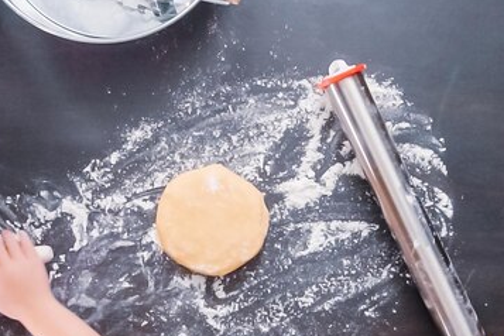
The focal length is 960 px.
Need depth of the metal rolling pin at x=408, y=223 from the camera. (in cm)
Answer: 117cm.
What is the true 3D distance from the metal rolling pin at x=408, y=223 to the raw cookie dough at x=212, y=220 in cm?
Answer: 24cm.
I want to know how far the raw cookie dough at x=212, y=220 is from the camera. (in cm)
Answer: 119cm.
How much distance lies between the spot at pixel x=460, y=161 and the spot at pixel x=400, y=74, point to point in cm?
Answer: 13cm.
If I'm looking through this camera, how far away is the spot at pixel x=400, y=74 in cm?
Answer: 121cm.
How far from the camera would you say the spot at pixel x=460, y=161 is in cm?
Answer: 121cm.
